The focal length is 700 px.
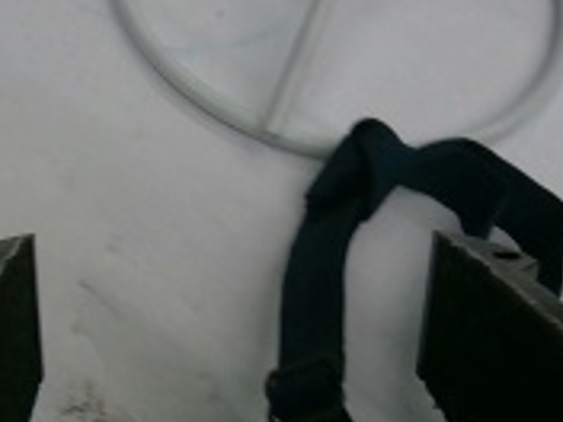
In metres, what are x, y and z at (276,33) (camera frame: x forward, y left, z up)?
(0.202, 0.002, 0.050)

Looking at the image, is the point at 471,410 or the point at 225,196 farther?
the point at 225,196

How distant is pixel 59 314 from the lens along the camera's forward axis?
15.1cm

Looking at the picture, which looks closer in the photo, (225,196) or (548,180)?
(225,196)

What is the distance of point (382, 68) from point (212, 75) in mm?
48

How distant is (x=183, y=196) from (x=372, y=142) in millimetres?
47

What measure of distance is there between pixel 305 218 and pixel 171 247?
33 millimetres

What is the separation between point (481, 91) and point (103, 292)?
119 millimetres

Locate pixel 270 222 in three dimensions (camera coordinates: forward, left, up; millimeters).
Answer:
(174, 3, -3)

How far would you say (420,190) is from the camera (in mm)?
184

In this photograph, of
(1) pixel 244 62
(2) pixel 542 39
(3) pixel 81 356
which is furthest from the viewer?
(2) pixel 542 39

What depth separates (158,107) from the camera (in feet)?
0.599

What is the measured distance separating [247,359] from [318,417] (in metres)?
0.029

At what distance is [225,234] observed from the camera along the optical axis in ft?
0.557

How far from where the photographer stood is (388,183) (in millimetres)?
173

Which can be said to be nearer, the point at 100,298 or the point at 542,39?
the point at 100,298

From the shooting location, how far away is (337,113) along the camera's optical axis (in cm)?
19.3

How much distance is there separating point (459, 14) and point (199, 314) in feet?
0.402

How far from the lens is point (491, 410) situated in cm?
9.3

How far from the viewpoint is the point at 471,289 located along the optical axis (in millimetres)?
97

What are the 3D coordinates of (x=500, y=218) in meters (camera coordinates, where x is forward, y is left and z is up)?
(0.177, -0.051, -0.002)

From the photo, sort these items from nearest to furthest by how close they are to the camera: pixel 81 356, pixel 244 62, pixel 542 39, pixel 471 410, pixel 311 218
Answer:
1. pixel 471 410
2. pixel 81 356
3. pixel 311 218
4. pixel 244 62
5. pixel 542 39

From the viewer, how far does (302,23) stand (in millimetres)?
206
